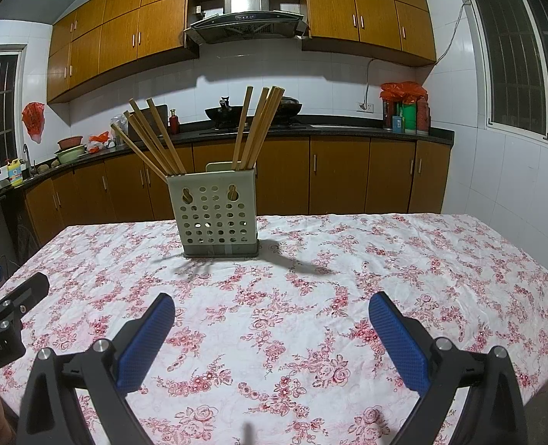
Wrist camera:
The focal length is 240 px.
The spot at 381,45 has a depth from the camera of 4.2 ft.
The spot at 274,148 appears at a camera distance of 4.7 ft.
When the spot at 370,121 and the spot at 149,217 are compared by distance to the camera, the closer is the spot at 149,217.
